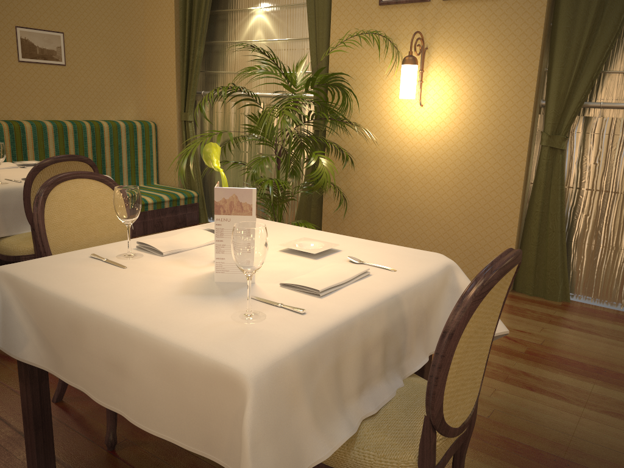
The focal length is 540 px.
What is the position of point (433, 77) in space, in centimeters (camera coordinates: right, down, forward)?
(89, -114, 395)

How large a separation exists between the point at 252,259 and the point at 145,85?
202 inches

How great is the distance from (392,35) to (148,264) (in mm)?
3085

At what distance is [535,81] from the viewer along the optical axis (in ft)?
11.7

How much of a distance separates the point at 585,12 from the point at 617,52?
35 centimetres

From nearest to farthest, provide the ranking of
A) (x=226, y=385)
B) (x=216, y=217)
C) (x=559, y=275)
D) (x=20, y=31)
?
(x=226, y=385), (x=216, y=217), (x=559, y=275), (x=20, y=31)

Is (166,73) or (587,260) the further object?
(166,73)

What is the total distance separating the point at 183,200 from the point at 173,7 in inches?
75.7

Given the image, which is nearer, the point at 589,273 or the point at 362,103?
the point at 589,273

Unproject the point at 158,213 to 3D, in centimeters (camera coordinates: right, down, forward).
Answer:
(-147, -20, 519)

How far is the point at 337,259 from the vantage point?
1818 mm

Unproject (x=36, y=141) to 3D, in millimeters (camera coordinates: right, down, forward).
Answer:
(-2421, -818, 4755)

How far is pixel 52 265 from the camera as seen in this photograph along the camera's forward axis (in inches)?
64.5

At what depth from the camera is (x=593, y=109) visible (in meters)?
3.60

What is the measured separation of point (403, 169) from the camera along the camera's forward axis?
166 inches

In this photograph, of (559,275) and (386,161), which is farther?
(386,161)

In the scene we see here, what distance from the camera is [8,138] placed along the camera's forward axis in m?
4.55

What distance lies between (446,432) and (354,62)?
11.7ft

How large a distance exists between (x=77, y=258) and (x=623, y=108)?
3.35 meters

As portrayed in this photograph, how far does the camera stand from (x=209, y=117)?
560 cm

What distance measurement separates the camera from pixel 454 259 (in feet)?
13.4

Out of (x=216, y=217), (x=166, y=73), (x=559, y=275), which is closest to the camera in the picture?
(x=216, y=217)

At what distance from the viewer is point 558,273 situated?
12.1 ft
